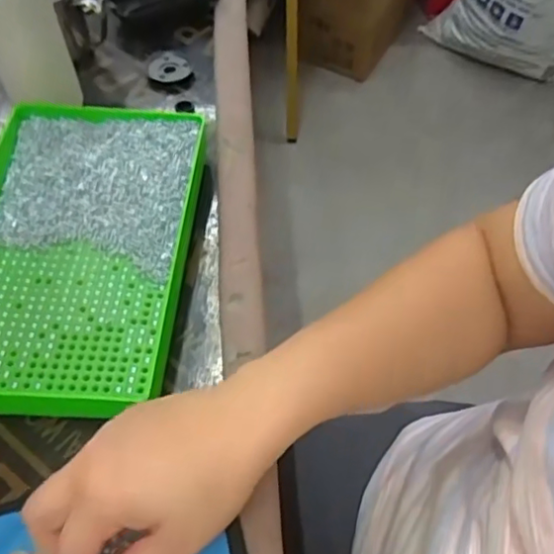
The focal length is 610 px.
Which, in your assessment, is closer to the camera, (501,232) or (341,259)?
(501,232)

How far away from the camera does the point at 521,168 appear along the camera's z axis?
1.62 metres

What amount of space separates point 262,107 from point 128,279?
1328mm

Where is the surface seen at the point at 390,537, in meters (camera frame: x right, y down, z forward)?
(0.076, 0.175, 0.395)

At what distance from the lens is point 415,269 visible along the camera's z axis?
1.168 feet

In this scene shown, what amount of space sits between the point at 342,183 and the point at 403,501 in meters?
1.23

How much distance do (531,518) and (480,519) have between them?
2.71 inches

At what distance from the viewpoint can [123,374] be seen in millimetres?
389

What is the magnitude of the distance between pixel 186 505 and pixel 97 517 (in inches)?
1.51

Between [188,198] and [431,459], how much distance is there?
26.2 cm

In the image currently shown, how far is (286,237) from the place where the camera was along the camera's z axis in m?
1.50

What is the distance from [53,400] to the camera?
353mm

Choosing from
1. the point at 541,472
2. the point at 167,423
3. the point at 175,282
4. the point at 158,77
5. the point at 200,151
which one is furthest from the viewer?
the point at 158,77

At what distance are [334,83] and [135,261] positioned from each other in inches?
60.28

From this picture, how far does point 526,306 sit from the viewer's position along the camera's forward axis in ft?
1.17

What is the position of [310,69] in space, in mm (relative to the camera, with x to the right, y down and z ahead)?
(104, -615, 1825)

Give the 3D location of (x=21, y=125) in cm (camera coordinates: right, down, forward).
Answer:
(-19.5, -11.6, 49.0)

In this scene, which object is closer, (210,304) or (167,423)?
(167,423)

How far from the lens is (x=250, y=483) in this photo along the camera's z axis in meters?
0.29

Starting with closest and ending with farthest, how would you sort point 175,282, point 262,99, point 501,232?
1. point 501,232
2. point 175,282
3. point 262,99

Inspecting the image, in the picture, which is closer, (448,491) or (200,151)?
(448,491)

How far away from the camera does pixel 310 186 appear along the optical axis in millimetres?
1558

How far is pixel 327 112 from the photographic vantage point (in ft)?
5.74
